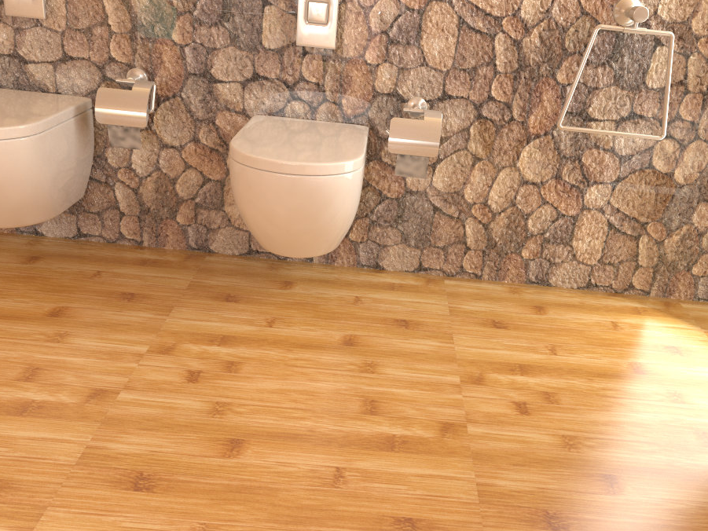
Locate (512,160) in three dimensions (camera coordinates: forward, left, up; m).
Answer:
(2.25, -0.51, 0.34)

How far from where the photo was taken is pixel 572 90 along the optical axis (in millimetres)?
2039

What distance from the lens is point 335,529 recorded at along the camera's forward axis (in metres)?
1.33

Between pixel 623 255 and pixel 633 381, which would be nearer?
pixel 633 381

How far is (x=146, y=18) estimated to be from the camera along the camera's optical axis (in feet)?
7.01

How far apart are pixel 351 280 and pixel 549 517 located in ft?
3.73

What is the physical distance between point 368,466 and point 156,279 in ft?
3.51

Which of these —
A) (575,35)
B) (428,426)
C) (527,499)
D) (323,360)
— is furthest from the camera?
(575,35)

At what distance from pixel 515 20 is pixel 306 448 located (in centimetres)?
139

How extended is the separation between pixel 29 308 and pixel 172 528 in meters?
0.99

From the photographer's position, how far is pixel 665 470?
1.57m

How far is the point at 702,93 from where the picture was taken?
2.13 meters

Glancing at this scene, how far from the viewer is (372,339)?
201cm

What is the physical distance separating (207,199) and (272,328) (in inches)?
23.2

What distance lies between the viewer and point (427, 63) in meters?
2.14

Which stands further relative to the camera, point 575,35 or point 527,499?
point 575,35

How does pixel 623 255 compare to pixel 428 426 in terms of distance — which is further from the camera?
pixel 623 255

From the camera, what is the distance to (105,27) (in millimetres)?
2152

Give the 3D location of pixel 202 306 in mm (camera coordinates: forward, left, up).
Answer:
(2102, 455, -124)

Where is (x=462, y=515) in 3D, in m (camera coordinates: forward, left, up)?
(1.39, -0.22, -0.50)

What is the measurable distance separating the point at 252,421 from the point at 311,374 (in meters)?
0.25

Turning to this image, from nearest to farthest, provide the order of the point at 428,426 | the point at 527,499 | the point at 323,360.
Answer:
the point at 527,499 → the point at 428,426 → the point at 323,360

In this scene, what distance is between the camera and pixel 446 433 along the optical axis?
1627mm
